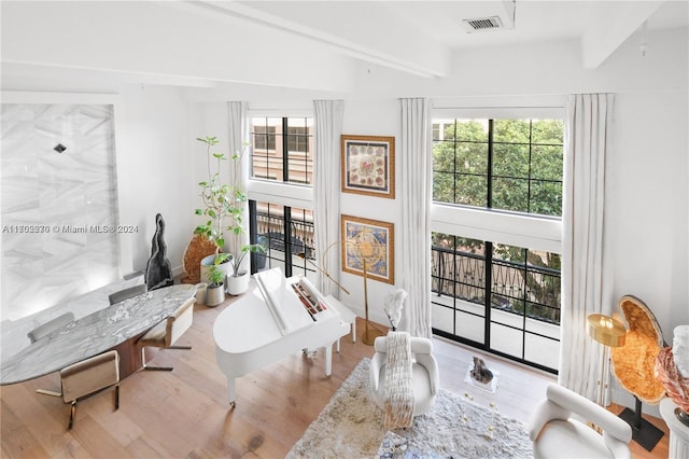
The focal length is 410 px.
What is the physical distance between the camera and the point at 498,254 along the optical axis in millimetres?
5539

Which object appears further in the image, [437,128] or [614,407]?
[437,128]

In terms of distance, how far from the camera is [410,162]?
5.71 metres

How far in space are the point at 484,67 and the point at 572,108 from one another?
3.54 feet

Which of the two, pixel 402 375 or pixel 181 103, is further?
pixel 181 103

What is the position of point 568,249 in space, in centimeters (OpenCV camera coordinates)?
(255, 23, 469)

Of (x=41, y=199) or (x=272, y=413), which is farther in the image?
(x=41, y=199)

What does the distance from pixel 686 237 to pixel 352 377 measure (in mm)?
3941

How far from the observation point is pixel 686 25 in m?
3.62

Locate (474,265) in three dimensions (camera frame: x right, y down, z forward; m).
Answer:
(1.80, 0.50, 5.74)

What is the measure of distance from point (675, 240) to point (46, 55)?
5.74 meters

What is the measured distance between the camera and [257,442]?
14.0 ft

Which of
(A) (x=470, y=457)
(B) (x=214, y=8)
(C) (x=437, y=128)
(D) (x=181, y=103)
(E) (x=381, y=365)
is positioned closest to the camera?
(B) (x=214, y=8)

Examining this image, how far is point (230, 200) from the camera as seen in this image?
26.5ft

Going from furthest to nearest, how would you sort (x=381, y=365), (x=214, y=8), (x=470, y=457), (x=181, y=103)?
(x=181, y=103) > (x=381, y=365) > (x=470, y=457) > (x=214, y=8)

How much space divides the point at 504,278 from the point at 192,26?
4682 millimetres

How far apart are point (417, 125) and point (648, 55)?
8.31ft

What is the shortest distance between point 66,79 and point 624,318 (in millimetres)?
7905

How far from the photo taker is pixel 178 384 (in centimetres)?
517

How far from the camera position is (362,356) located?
582cm

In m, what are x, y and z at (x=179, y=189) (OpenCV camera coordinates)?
(-3.27, -0.80, 8.19)

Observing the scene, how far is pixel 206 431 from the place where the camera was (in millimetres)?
4410

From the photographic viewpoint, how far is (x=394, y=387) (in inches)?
167
